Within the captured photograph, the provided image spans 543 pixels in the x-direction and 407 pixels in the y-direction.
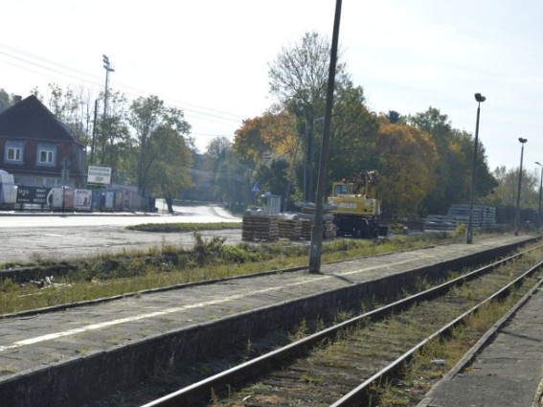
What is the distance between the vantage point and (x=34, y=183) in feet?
259

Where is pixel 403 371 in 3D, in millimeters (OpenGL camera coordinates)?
(1710, -2169, -11063)

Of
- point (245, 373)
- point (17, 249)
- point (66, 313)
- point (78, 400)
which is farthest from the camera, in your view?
point (17, 249)

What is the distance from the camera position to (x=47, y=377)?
8026 millimetres

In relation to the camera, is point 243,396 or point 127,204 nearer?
point 243,396

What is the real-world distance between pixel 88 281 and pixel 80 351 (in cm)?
1062

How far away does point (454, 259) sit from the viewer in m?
32.0

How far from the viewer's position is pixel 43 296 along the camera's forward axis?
15308mm

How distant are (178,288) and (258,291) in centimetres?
154

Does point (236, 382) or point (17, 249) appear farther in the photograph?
point (17, 249)

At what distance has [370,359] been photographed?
39.7 feet

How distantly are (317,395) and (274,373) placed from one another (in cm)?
112

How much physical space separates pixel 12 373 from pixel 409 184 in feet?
240

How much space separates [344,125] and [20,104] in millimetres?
32750

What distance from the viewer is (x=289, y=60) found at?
6380cm

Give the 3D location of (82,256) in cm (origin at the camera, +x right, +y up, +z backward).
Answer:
(-501, -140, -2284)

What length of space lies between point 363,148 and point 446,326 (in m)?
55.8

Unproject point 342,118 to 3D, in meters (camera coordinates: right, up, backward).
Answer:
(5.36, 6.45, -64.74)

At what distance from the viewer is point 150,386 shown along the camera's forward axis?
31.7 feet

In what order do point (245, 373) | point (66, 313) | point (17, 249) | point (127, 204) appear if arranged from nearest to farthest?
point (245, 373)
point (66, 313)
point (17, 249)
point (127, 204)

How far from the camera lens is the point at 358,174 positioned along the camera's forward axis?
163 feet

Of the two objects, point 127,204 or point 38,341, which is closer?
point 38,341

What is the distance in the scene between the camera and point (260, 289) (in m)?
17.2
